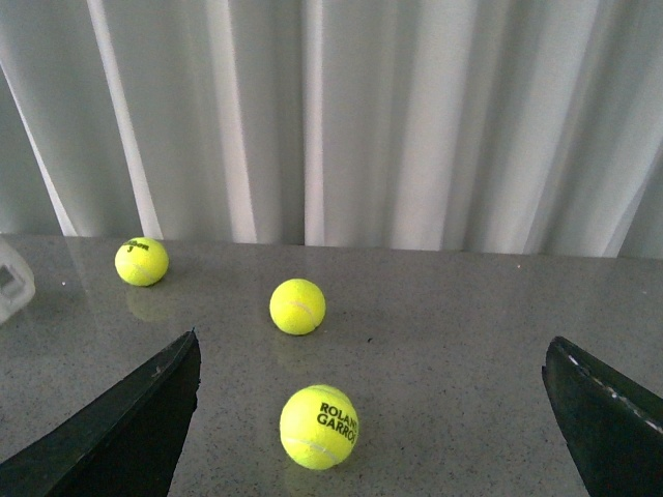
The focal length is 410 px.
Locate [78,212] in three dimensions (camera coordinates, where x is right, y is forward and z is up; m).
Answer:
(-0.440, 0.709, 0.071)

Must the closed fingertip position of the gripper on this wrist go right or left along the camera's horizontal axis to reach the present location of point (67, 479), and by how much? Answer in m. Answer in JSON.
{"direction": "left", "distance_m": 0.045}

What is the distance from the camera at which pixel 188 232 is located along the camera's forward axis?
753mm

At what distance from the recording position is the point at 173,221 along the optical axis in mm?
726

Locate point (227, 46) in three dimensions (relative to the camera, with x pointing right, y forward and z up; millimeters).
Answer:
(-140, 550, 279)

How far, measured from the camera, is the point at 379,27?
56.4 centimetres

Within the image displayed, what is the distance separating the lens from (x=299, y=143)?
66.1cm

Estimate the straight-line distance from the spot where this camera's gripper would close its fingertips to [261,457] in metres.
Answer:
0.32

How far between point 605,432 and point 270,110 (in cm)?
61.3

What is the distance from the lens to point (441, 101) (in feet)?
1.94

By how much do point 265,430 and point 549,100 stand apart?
1.866 ft

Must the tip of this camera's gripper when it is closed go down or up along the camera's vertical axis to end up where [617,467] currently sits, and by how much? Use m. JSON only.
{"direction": "down", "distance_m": 0.018}

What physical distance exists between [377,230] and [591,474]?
67.0 cm

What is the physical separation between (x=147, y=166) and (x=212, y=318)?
0.28 metres

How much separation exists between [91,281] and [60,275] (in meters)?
0.06

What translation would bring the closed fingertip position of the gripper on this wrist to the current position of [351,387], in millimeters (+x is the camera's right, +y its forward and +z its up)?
(13, 345, -123)

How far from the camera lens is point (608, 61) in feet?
1.90

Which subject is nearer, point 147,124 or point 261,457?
point 261,457

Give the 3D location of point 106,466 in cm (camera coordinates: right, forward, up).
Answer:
(-3.6, 6.6, -3.4)

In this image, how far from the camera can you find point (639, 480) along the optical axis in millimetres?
72

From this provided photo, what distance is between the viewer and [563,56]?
54.7 centimetres

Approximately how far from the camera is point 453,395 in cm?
44.0

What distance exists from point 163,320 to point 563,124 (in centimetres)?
61.9

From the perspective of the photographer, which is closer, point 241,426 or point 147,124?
point 241,426

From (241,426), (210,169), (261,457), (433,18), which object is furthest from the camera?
(210,169)

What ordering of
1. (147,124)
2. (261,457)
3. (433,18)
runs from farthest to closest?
1. (147,124)
2. (433,18)
3. (261,457)

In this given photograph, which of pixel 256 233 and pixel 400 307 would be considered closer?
pixel 400 307
